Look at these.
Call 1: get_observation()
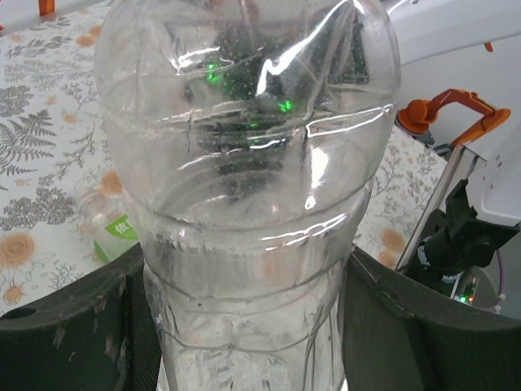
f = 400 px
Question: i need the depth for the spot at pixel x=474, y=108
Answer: 75.0cm

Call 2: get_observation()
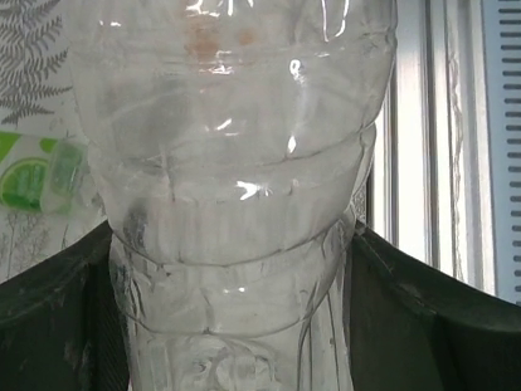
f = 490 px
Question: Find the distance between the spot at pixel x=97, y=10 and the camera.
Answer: 7.6cm

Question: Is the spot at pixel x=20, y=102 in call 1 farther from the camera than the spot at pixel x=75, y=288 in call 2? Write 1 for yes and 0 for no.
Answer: 1

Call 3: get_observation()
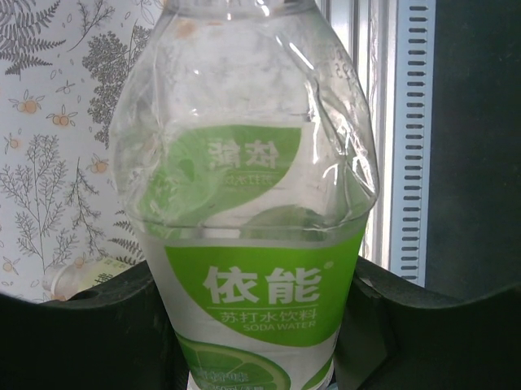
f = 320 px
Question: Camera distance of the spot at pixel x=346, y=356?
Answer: 9.4cm

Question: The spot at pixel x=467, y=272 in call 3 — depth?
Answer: 35.1cm

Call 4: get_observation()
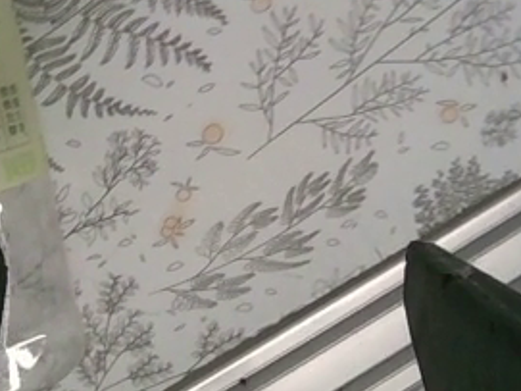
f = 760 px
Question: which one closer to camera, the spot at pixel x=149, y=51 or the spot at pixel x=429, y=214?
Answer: the spot at pixel x=149, y=51

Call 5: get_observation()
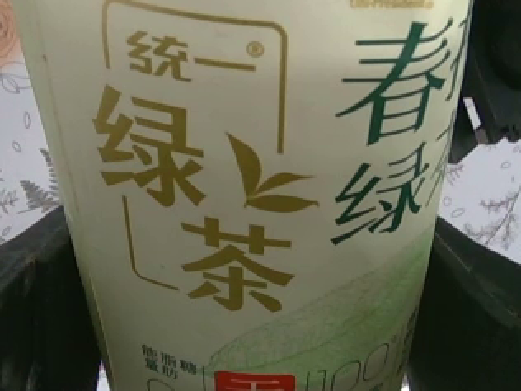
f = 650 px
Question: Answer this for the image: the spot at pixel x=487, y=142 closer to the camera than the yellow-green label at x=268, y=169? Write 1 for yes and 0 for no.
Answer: 0

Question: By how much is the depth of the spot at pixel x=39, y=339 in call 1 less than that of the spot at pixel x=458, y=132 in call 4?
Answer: 28.5cm

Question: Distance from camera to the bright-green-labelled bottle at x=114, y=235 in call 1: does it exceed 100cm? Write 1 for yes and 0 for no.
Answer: 0

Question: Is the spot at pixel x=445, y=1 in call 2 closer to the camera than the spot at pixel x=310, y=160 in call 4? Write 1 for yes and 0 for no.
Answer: 0

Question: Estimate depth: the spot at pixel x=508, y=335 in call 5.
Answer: 7.5cm

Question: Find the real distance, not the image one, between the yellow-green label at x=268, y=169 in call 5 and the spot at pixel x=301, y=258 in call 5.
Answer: 1.5cm

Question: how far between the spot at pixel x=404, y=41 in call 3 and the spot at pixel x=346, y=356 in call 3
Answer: 34.3cm

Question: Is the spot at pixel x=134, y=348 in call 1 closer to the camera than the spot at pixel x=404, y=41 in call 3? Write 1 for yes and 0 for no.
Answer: 1

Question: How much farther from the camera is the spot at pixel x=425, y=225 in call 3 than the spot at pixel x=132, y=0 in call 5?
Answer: 28.1cm

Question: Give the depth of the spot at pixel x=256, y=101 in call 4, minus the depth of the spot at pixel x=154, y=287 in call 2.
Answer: 22.6cm

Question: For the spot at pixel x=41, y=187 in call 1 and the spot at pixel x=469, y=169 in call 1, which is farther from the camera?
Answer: the spot at pixel x=469, y=169 in call 1

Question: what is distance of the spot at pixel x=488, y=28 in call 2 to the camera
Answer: 40.0cm

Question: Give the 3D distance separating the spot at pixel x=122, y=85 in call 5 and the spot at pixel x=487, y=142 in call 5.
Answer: 28.7cm

